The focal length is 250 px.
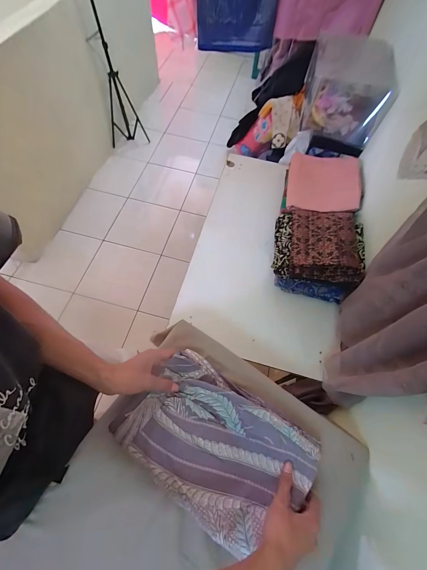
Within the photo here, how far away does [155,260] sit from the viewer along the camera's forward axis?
1.651m

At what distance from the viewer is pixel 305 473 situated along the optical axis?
1.463 feet

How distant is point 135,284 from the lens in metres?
1.575

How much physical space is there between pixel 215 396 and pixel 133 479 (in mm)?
216

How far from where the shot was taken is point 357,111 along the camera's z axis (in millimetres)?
850

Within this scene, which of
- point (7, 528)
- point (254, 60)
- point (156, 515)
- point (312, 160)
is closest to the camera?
point (7, 528)

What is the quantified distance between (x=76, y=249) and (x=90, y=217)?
0.249 meters

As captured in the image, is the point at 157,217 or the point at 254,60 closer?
the point at 157,217

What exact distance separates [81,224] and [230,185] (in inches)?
46.59

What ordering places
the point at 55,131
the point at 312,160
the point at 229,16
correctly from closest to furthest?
the point at 312,160 < the point at 229,16 < the point at 55,131

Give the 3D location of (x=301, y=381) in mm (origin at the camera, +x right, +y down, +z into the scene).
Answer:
(298, 326, 862)

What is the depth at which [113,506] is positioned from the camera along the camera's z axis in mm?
455

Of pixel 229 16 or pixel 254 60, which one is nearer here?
pixel 229 16

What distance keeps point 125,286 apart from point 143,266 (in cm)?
17.2

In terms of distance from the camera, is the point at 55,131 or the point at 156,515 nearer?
the point at 156,515

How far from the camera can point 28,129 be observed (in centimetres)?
139.2

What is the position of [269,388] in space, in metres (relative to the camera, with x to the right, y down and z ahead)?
(0.122, 0.224, 0.552)

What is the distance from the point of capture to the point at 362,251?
2.394 ft

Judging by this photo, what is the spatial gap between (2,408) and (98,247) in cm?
150.7

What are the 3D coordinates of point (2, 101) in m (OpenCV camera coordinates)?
(-1.068, -0.927, 1.287)

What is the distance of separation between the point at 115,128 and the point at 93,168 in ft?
1.907

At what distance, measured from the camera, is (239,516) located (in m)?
0.415

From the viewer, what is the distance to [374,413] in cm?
52.4
